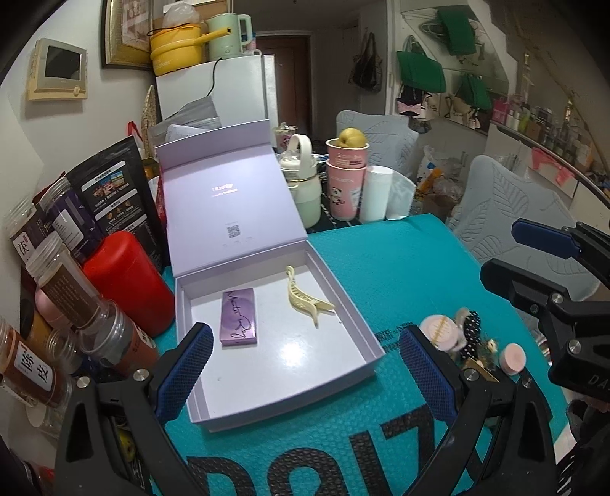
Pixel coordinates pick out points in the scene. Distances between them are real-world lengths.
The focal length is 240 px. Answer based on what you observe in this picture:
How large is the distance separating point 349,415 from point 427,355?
0.208 meters

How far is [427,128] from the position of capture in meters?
1.704

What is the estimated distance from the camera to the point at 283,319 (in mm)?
331

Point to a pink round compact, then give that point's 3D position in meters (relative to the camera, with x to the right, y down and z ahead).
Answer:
[438, 327], at (0.174, 0.090, 0.258)

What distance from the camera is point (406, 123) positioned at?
1692 millimetres

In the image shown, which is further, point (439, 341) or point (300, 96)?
point (300, 96)

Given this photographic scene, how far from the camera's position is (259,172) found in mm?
402

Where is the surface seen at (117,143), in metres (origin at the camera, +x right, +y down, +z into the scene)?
(-0.300, -0.184, 0.252)

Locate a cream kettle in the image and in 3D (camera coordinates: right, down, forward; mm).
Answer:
[300, 182], at (-5, -141, 425)

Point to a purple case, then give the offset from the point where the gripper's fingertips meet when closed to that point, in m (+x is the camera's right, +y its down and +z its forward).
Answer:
[238, 316], offset (-0.092, 0.048, 0.186)

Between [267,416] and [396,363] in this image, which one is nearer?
[267,416]

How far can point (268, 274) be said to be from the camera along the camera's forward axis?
0.391 m

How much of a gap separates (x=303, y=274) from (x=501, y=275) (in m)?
0.326

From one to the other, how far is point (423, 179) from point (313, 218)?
1823 mm

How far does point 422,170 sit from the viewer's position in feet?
6.053

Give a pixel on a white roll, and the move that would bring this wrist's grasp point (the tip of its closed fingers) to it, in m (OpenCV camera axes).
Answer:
(375, 194), offset (0.153, -0.170, 0.340)

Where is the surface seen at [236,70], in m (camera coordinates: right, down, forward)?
(-0.277, -0.769, 0.700)

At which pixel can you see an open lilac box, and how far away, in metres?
(365, 335), 0.266 metres

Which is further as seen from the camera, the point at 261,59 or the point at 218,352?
the point at 261,59

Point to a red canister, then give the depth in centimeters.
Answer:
(126, 282), 23.8 centimeters

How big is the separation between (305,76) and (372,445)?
414.7cm

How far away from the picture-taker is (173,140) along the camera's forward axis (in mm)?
463

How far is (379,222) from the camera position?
49.2 cm
